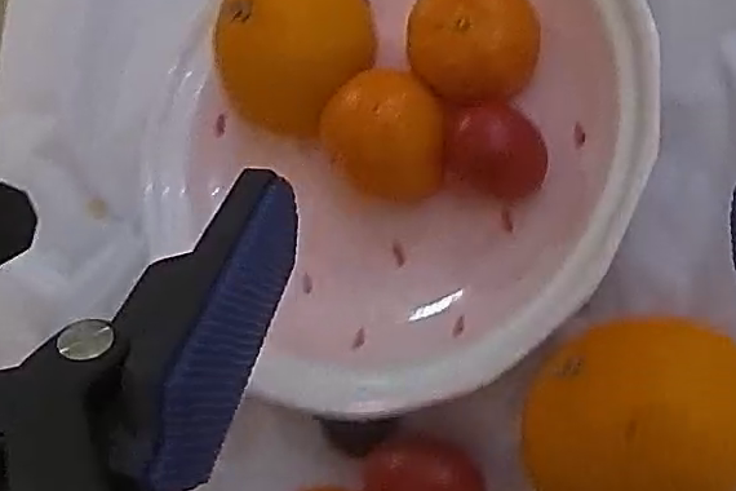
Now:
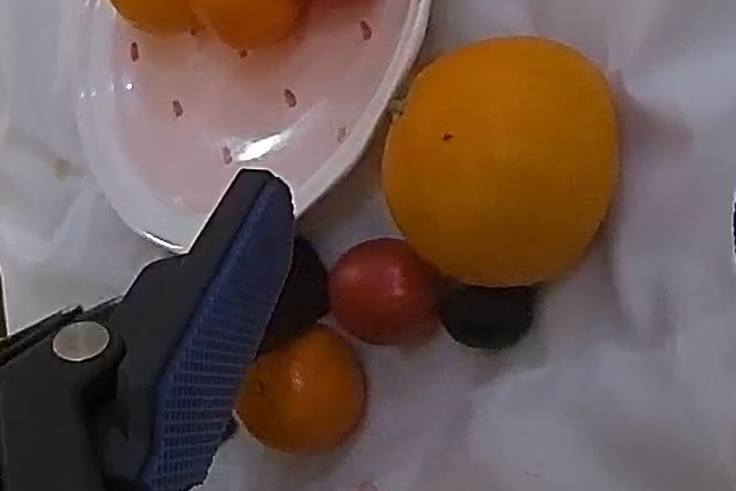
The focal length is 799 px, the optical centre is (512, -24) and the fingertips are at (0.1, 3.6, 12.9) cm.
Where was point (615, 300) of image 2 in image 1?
out of view
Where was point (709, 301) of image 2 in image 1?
out of view
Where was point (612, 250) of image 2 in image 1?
out of view
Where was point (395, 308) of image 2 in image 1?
out of view
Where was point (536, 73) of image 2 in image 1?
[690, 350]
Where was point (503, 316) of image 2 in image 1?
out of view
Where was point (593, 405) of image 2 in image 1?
out of view
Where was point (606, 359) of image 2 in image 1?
out of view
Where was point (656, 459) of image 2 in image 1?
out of view
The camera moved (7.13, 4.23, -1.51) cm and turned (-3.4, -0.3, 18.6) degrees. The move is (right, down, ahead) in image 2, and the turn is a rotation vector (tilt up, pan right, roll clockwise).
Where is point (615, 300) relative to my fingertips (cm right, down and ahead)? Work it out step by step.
Match in image 1: out of view, so can't triangulate
Depth ≈ 18.3 cm
Right of the camera ≈ 2.5 cm
Down from the camera ≈ 7.9 cm
From the fingertips = (right, down, depth) - fingertips = (2.5, 7.9, 18.3) - (0.1, 3.6, 12.9) = (2.4, 4.3, 5.4) cm
Between the fingers? no
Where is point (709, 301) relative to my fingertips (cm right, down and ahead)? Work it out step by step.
Match in image 1: out of view, so can't triangulate
Depth ≈ 16.8 cm
Right of the camera ≈ 4.5 cm
Down from the camera ≈ 7.4 cm
From the fingertips = (right, down, depth) - fingertips = (4.5, 7.4, 16.8) - (0.1, 3.6, 12.9) = (4.4, 3.8, 3.9) cm
Between the fingers? no
